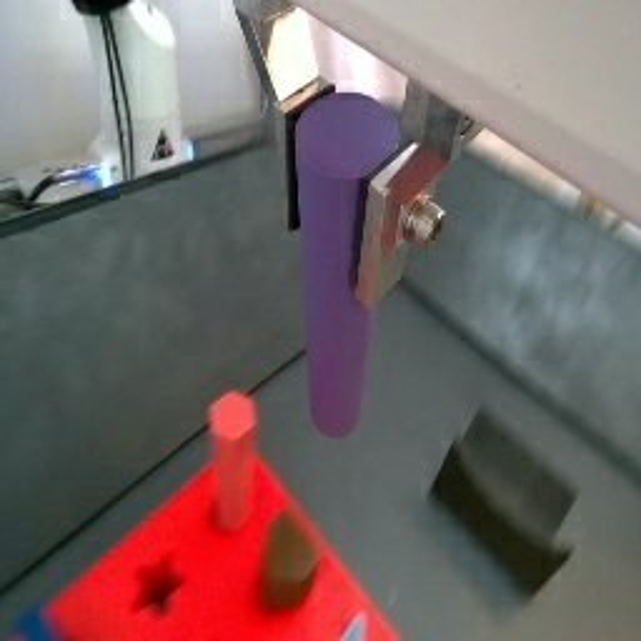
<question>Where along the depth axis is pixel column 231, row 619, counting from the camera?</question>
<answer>296 millimeters</answer>
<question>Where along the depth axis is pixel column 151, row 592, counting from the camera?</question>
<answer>300 millimeters</answer>
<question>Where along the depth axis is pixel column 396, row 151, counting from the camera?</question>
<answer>119 millimeters</answer>
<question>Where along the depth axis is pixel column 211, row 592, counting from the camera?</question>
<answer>305 millimeters</answer>
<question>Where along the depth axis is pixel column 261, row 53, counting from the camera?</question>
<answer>119 millimeters</answer>
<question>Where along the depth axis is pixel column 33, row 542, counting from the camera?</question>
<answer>339 millimeters</answer>
